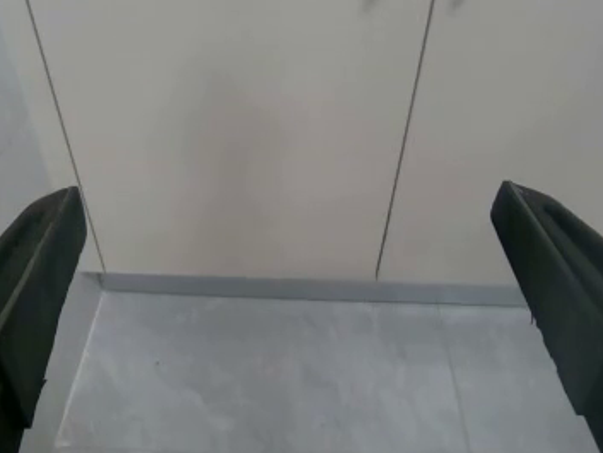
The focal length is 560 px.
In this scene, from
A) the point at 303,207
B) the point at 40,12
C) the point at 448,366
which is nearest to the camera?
the point at 40,12

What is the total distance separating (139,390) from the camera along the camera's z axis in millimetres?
765

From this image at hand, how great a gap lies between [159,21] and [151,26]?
0.035 feet

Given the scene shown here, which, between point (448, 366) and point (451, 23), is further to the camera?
point (448, 366)

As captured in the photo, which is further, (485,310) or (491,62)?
(485,310)

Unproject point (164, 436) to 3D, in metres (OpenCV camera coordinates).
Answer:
(-0.186, 0.285, 0.728)

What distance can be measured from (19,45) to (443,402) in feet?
2.317

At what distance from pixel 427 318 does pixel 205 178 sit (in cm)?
43.1

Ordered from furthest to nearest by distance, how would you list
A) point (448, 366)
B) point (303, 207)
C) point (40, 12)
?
1. point (448, 366)
2. point (303, 207)
3. point (40, 12)

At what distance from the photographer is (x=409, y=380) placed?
0.815 meters

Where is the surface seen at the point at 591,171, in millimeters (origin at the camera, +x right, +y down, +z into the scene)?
(346, -65, 686)

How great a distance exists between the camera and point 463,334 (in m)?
0.870

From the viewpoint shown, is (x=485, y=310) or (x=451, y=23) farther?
(x=485, y=310)

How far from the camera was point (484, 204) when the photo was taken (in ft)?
2.350

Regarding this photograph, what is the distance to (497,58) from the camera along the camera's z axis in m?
0.581

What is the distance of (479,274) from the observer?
803 millimetres

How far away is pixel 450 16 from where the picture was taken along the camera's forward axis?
548mm

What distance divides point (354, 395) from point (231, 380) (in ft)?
0.583

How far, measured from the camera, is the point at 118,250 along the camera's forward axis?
74.2 cm

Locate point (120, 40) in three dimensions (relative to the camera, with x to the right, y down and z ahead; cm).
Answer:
(-18.5, -19.0, 54.5)

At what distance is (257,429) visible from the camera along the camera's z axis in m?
0.748

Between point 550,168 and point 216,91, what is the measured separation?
0.407 meters

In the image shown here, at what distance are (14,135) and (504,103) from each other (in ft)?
1.749
